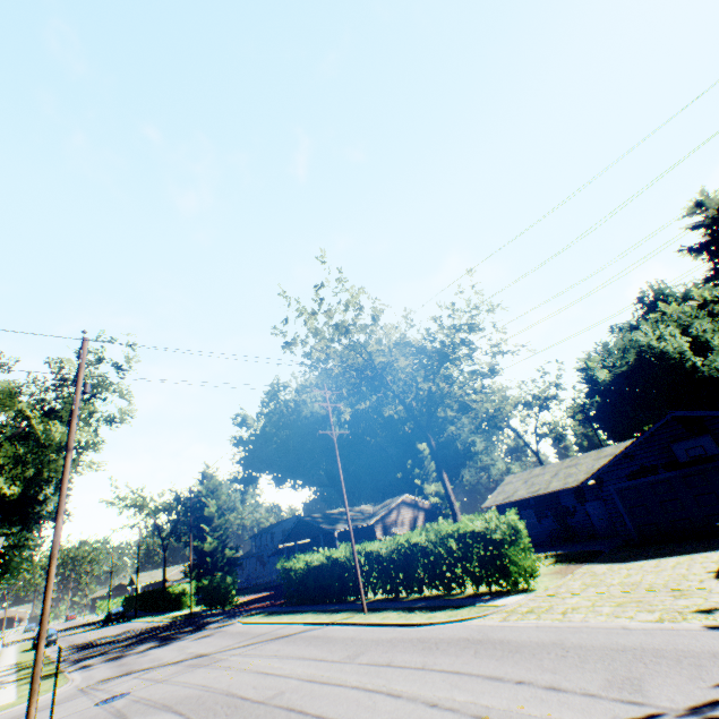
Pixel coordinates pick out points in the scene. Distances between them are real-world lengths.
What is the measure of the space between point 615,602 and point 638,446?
12.3 meters

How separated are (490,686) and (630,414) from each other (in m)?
57.8

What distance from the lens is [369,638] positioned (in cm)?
1321

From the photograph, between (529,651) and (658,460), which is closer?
(529,651)

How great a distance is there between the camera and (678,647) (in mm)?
7287

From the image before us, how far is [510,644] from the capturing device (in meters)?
9.42

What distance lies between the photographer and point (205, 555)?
5144 centimetres

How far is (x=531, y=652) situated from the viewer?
8625 mm

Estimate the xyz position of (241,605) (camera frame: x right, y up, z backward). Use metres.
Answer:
(-11.27, -23.65, -34.62)

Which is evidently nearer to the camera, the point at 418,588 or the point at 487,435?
the point at 418,588

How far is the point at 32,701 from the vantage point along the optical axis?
9158 mm

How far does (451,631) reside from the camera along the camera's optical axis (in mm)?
11690

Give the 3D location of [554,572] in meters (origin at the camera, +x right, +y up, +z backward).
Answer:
(9.17, -10.08, -17.06)

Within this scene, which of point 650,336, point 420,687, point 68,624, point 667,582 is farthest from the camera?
point 68,624

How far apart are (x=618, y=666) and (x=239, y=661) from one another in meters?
13.3

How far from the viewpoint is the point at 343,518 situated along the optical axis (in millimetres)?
37933

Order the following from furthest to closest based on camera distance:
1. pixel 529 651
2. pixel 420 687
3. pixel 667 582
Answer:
pixel 667 582, pixel 529 651, pixel 420 687

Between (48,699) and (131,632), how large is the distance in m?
22.5

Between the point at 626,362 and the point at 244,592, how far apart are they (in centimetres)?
6174

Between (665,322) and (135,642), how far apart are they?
65.9 metres

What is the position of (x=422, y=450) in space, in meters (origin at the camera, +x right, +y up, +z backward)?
(10.79, -15.63, -61.61)

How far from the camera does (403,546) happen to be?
18921mm

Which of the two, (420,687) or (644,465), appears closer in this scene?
(420,687)
